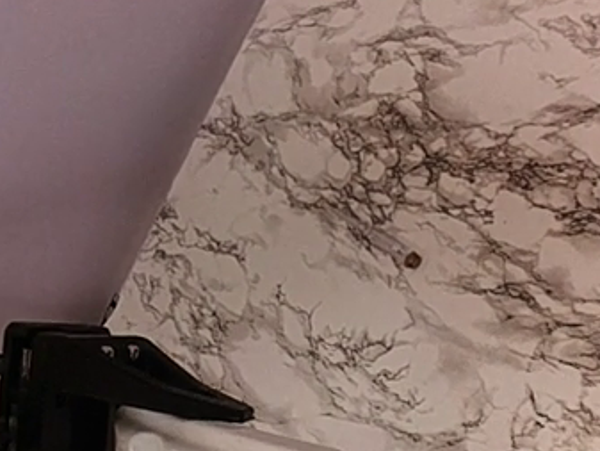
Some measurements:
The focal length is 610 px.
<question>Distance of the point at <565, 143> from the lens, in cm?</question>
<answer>45.7 cm</answer>
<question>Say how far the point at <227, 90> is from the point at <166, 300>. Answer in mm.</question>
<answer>274 mm</answer>
